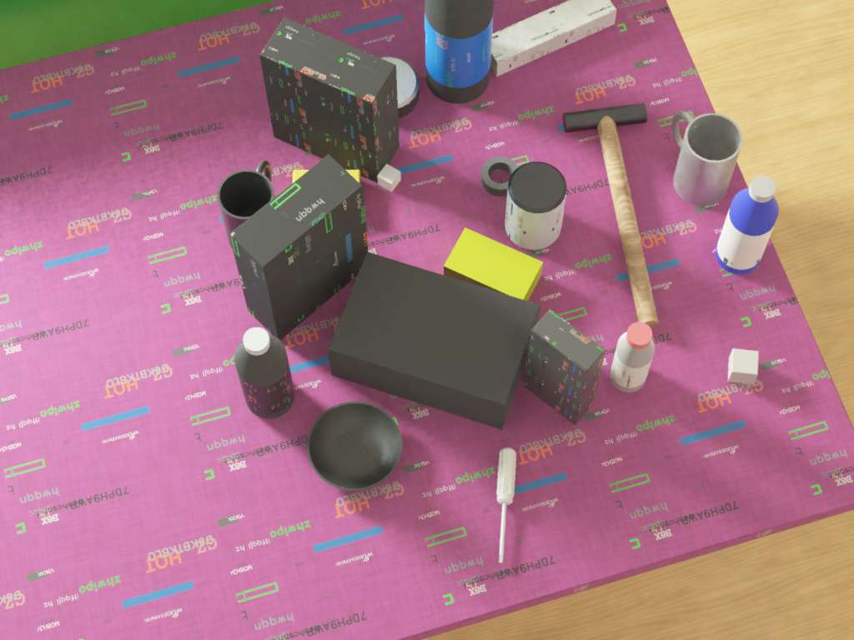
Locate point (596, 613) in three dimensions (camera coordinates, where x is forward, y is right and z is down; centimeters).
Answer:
(289.2, 29.5, 51.1)

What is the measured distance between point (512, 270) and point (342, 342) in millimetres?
247

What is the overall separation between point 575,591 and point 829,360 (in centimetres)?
125.4

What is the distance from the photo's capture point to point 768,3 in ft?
11.218

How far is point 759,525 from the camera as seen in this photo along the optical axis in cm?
201.4

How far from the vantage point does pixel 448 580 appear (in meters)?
1.988

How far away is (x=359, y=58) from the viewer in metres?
2.059

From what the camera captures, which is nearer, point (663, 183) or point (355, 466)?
point (355, 466)

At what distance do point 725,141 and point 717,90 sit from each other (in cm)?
121.2

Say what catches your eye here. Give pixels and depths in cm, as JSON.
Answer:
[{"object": "hammer", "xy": [620, 193], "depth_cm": 217.6}]

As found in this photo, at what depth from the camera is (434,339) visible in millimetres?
2026

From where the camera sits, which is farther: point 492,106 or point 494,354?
point 492,106

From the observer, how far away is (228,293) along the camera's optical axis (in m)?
2.147

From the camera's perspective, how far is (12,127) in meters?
2.253

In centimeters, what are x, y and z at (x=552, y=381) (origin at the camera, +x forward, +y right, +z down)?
(200.8, 15.2, 7.4)

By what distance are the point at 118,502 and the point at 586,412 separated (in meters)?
0.588

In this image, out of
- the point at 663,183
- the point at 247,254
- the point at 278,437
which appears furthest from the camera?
the point at 663,183

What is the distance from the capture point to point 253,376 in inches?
77.16
